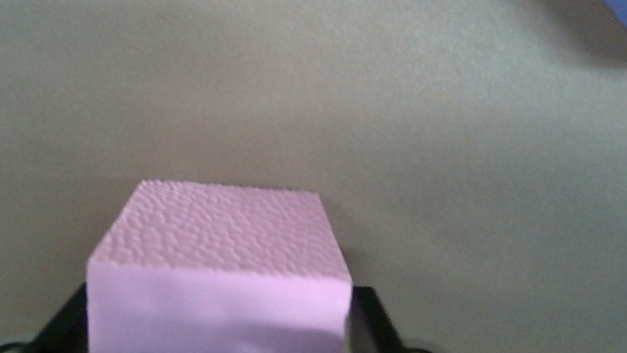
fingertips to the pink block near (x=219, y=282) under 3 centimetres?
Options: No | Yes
No

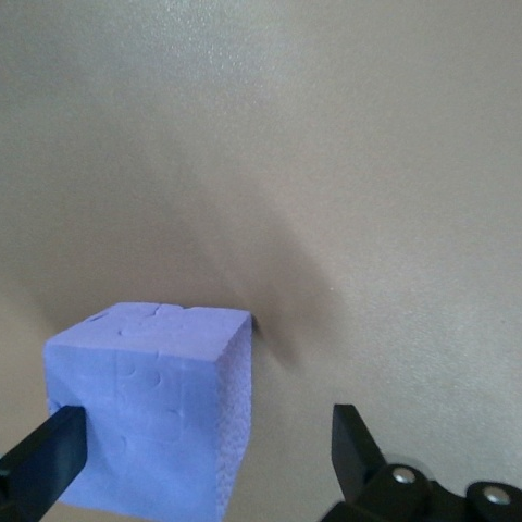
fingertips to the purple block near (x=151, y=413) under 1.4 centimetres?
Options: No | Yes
No

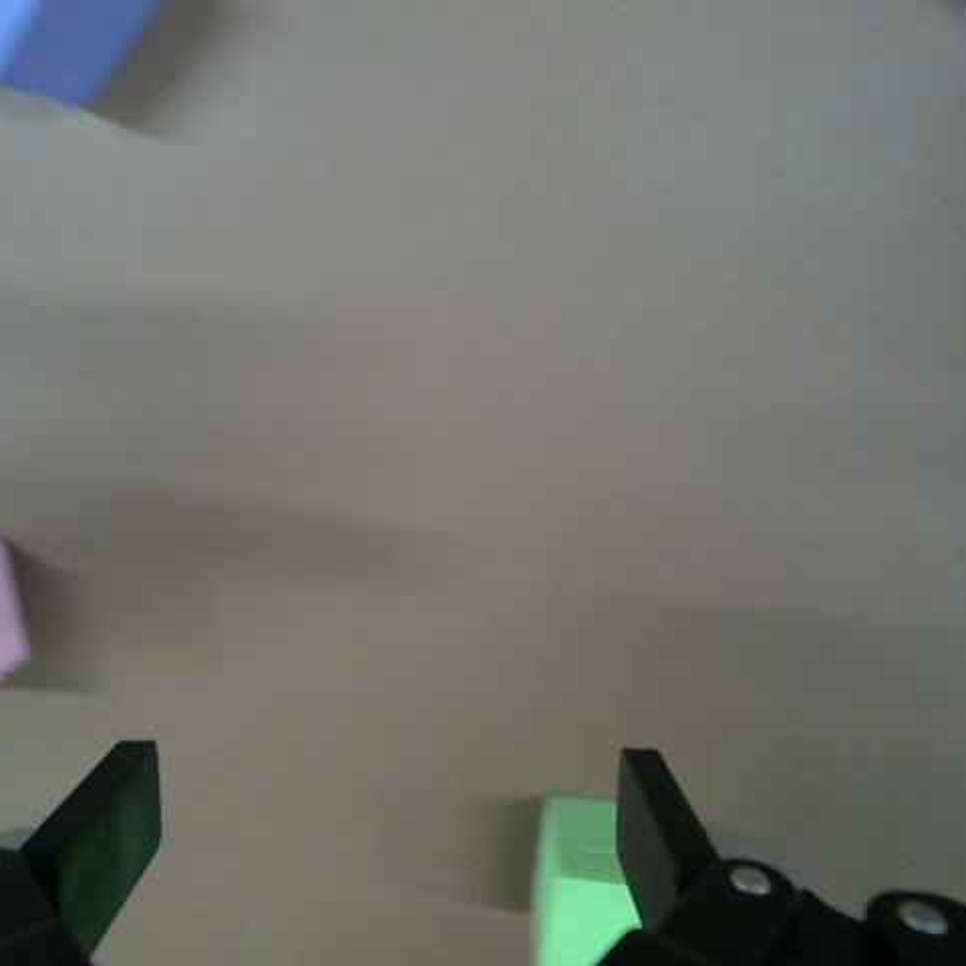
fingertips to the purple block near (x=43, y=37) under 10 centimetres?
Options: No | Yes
No

